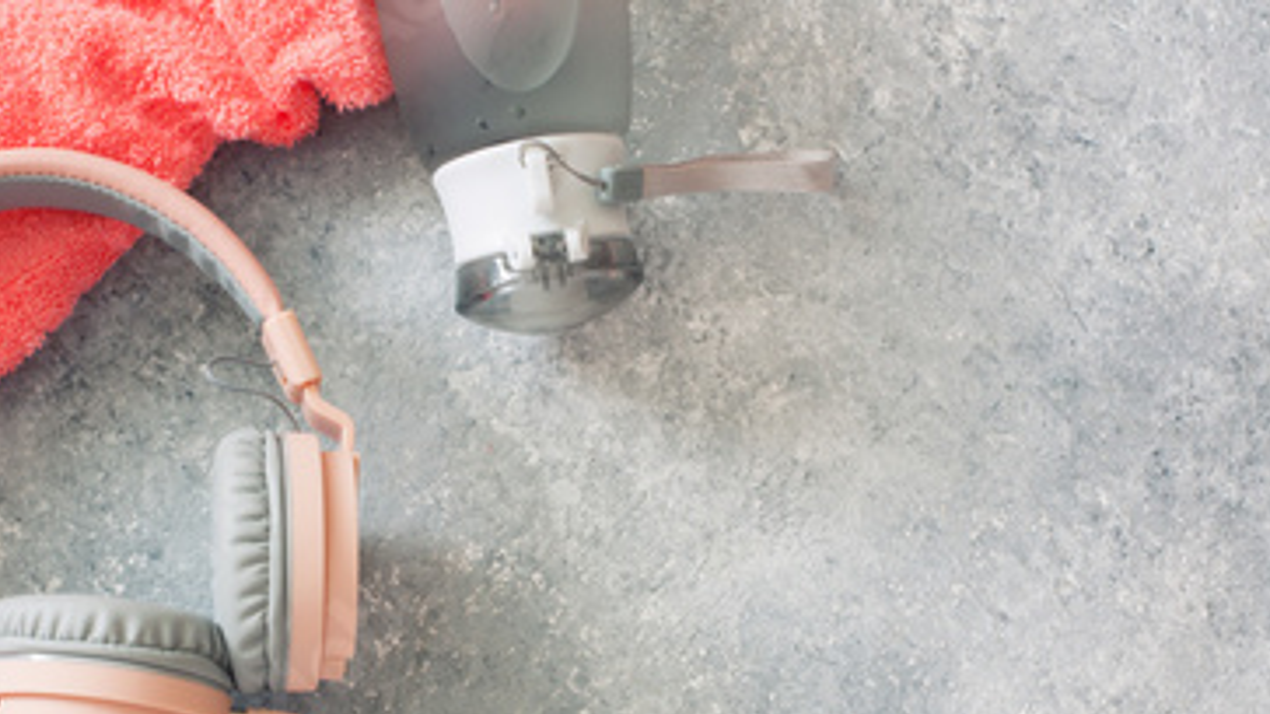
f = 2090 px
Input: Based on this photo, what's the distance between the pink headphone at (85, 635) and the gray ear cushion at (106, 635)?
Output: 0.2 inches
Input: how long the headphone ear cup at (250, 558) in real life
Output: 2.8 inches
